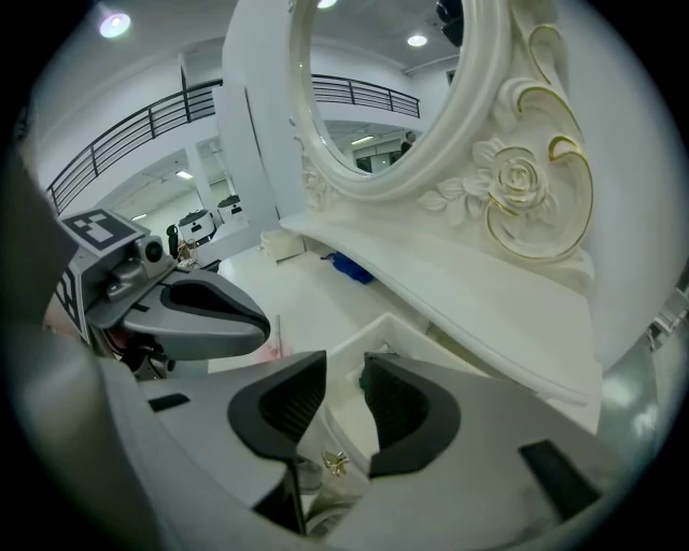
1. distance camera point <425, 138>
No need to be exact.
16 cm
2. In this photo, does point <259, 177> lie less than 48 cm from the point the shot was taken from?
no
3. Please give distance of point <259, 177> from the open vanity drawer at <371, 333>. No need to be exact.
140 cm
